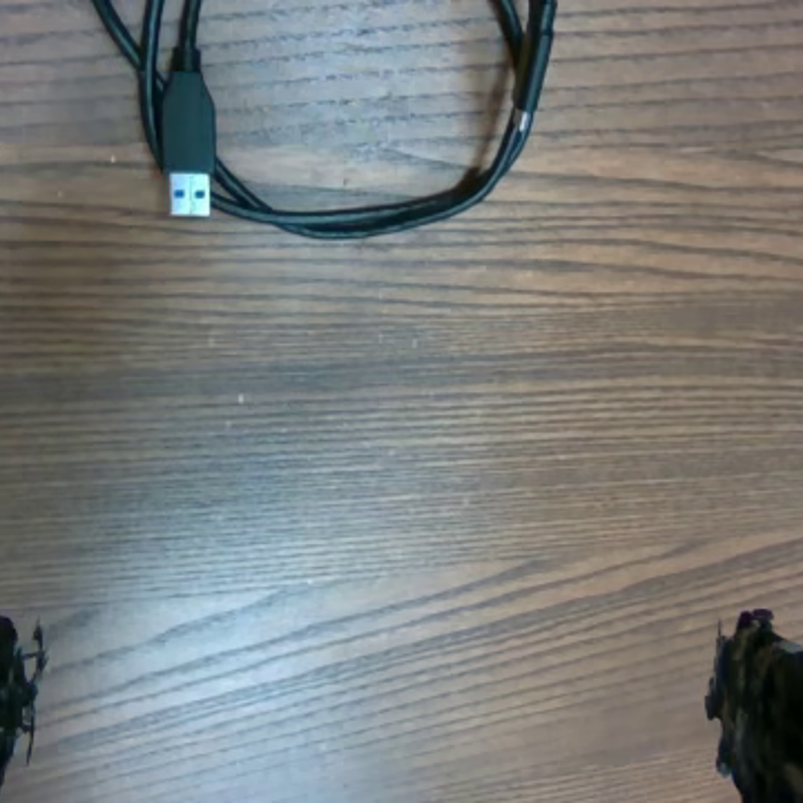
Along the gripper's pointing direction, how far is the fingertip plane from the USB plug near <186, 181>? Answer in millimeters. 152 mm
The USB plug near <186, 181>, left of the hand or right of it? left
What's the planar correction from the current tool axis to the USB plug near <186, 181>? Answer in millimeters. left 58 mm, up 36 mm
